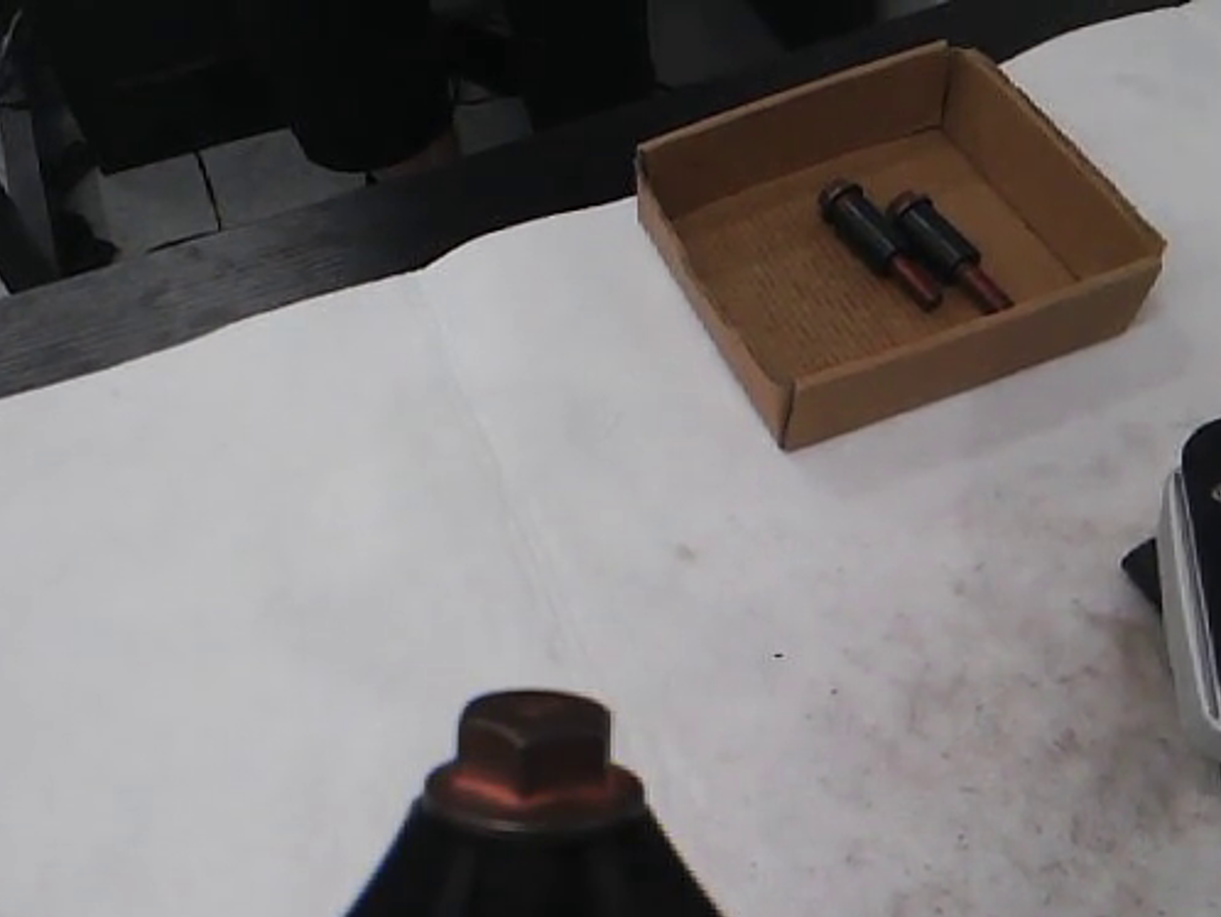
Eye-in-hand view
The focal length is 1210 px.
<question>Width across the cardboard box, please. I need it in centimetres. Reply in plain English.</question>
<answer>Somewhere near 16.9 cm.</answer>
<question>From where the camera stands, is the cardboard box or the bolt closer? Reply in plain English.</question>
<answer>Pretty sure it's the bolt.</answer>
